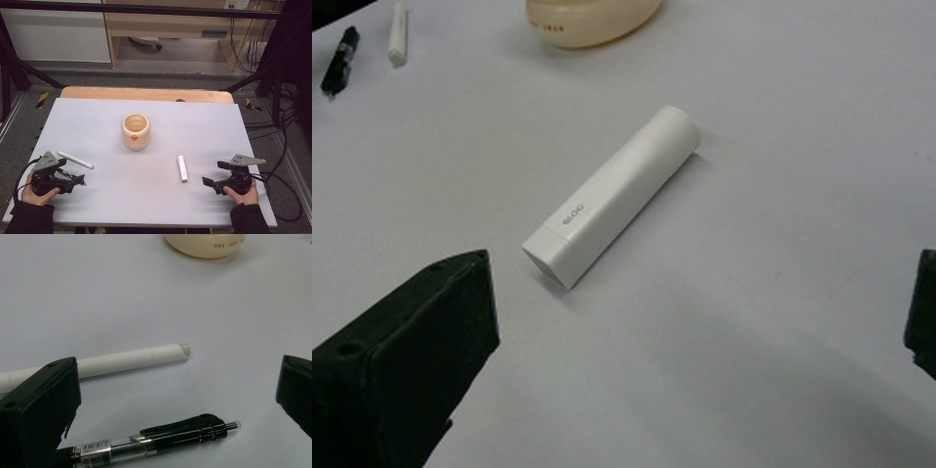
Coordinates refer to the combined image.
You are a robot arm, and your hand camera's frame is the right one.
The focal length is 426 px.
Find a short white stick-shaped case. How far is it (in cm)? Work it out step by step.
Pixel: (613, 195)
Endpoints: (595, 173), (637, 214)
Apparent size = √((637 - 595)² + (214 - 173)²) = 59 px
Actual size ≈ 2.4 cm
Distance from the camera = focal length × actual size / apparent size = 426 × 2.4 / 59 = 17.3 cm
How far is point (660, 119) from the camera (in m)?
0.19
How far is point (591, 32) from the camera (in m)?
0.28
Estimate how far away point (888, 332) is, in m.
0.13
